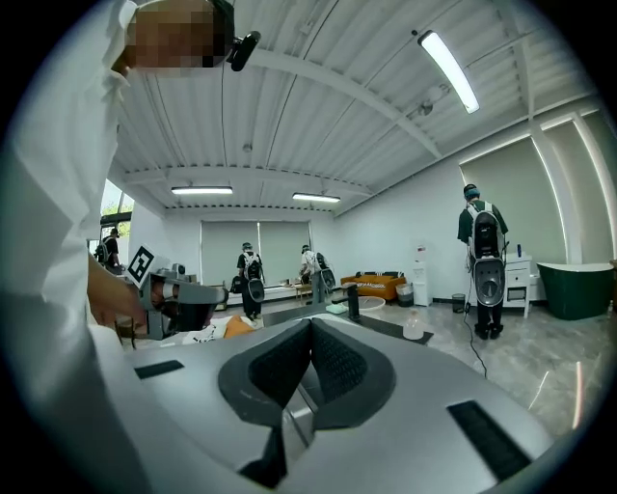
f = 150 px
Q: please estimate depth for point x=335, y=251
[feet] Number only.
A: 17.3
Q: Tell me the distance between the camera and point x=427, y=292. [feet] Number only.
A: 7.5
Q: Say which is more distant from the camera: point x=315, y=153 or point x=319, y=258.
A: point x=319, y=258
Q: Which has more distance from the camera: point x=204, y=148 or point x=321, y=223?
A: point x=321, y=223
Q: What distance separates point x=282, y=147 from the camera (feet)? Number only.
A: 6.7
Q: Give an estimate of the distance between point x=282, y=147 and point x=335, y=251. [feet] Number only.
A: 12.8
Q: Now find how far point x=321, y=223 is from point x=204, y=148. [feet] Number only.
A: 13.5
